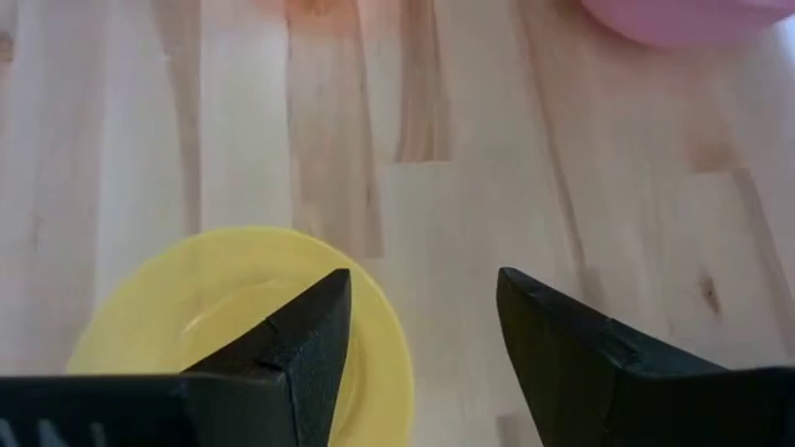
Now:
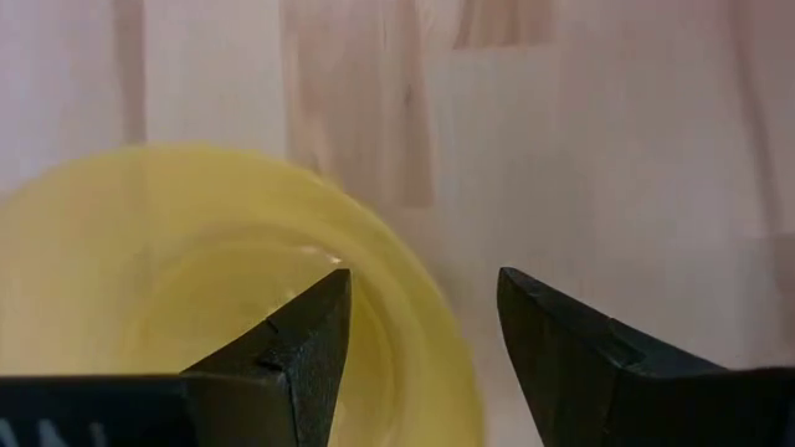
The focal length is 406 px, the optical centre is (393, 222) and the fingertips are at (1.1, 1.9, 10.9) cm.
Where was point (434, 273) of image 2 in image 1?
[391, 302]
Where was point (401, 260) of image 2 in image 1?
[370, 293]
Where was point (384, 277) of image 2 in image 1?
[358, 309]
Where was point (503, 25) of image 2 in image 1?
[423, 149]
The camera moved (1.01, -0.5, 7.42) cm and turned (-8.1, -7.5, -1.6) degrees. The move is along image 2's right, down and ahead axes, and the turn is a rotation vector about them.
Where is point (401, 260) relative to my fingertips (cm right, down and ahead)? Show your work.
In image 1: (370, 293)
Lens distortion: small
Corrected for the turn = (370, 293) rotated by (8.1, 7.5, 1.6) degrees = (422, 235)
Parallax in y = 235 - 260 = -25 px
Pixels from centre = 235 - 222 = 13 px
Depth = (focal length * move down - pixels from centre * move ahead) / parallax = (406 * (-0.5) - 13 * 7.42) / (-25) = (-203 - 96.46) / (-25) = -299.46 / (-25) = 12.0 cm
Right of the camera = (x - centre x) * depth / focal length = (401 - 393) * 12.0 / 406 = 0.2 cm
Down from the camera = (y - centre y) * depth / focal length = (260 - 222) * 12.0 / 406 = 1.1 cm
From the fingertips = (right, down, depth) - fingertips = (0.2, 1.1, 12.0) - (1.1, 1.9, 10.9) = (-0.9, -0.8, 1.1) cm
Is that point where the fingertips would close? maybe
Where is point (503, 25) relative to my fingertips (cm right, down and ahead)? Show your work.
In image 1: (423, 149)
Lens distortion: small
Corrected for the turn = (423, 149) rotated by (8.1, 7.5, 1.6) degrees = (482, 87)
Parallax in y = 87 - 25 = 62 px
Pixels from centre = 87 - 222 = -135 px
Depth = (focal length * move down - pixels from centre * move ahead) / parallax = (406 * (-0.5) - (-135) * 7.42) / 62 = (-203 - (-1001.7)) / 62 = 798.7 / 62 = 12.9 cm
Right of the camera = (x - centre x) * depth / focal length = (503 - 393) * 12.9 / 406 = 3.5 cm
Down from the camera = (y - centre y) * depth / focal length = (25 - 222) * 12.9 / 406 = -6.3 cm
From the fingertips = (right, down, depth) - fingertips = (3.5, -6.3, 12.9) - (1.1, 1.9, 10.9) = (2.4, -8.2, 2.0) cm
Is that point where the fingertips would close? no
